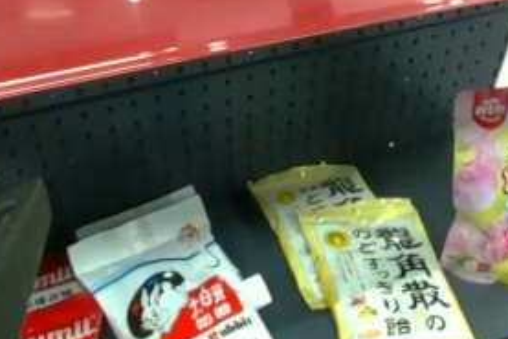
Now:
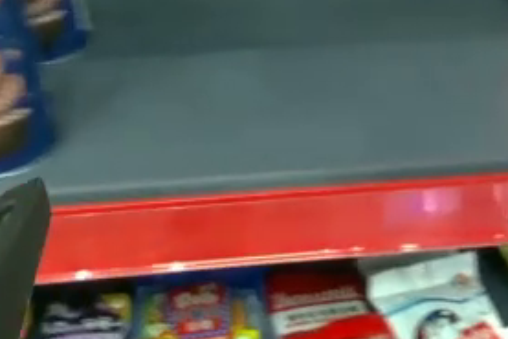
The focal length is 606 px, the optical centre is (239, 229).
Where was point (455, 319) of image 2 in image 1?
[180, 280]
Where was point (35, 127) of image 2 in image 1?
out of view
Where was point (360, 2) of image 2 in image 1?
out of view
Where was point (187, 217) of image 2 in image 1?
out of view
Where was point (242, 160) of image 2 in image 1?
out of view
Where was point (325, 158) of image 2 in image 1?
out of view
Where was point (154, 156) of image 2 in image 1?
out of view
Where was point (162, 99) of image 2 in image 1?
out of view
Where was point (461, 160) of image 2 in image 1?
out of view
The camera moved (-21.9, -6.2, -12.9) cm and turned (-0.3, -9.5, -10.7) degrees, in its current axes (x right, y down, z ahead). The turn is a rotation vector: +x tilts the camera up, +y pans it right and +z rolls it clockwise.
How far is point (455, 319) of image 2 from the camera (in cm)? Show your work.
Match in image 1: (180, 280)
Lens distortion: small
With the camera's turn undone = (180, 280) rotated by (0.3, 9.5, 10.7) degrees = (272, 274)
Parallax in x = 272 - 455 = -183 px
Pixels from centre = 272 - 239 = 33 px
Depth = (focal length * move right - pixels from centre * move ahead) / parallax = (606 * (-21.9) - 33 * (-12.9)) / (-183) = (-13271.4 - (-425.7)) / (-183) = -12845.7 / (-183) = 70.2 cm
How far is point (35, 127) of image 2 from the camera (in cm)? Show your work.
Match in image 1: out of view, so can't triangulate
Estimated depth: about 32.3 cm
